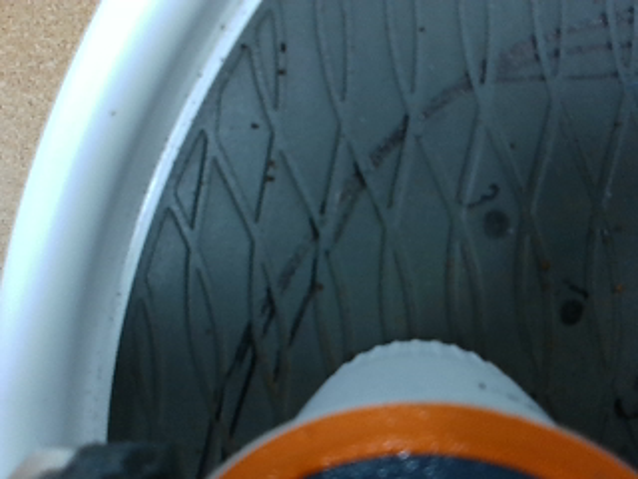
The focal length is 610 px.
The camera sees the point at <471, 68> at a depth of 8.7 cm.
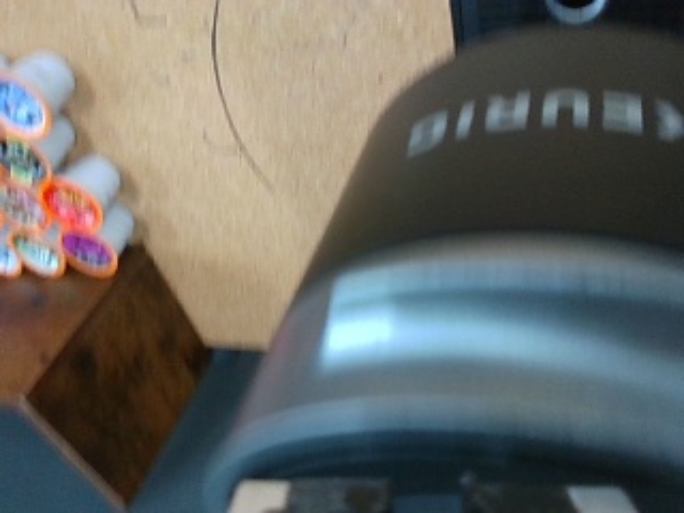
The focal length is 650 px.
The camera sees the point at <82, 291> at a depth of 53.4 cm.
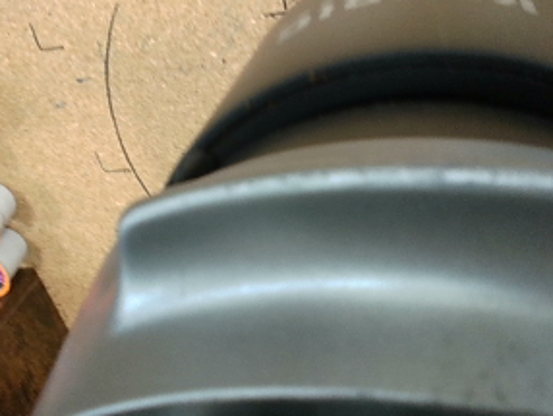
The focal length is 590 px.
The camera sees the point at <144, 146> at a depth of 44.7 cm.
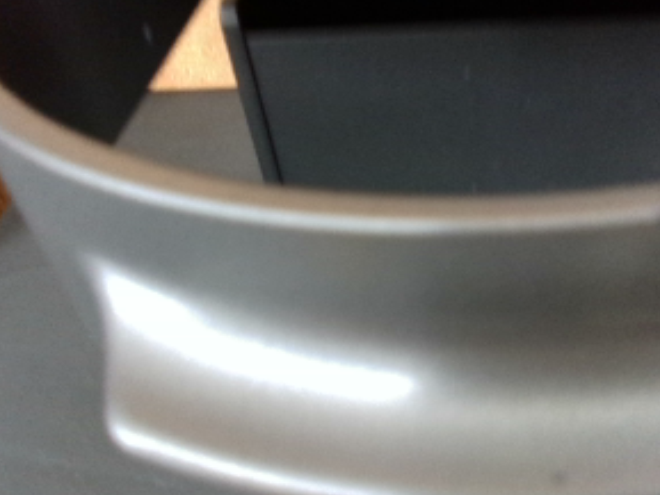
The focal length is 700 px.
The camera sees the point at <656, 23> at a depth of 15.4 cm.
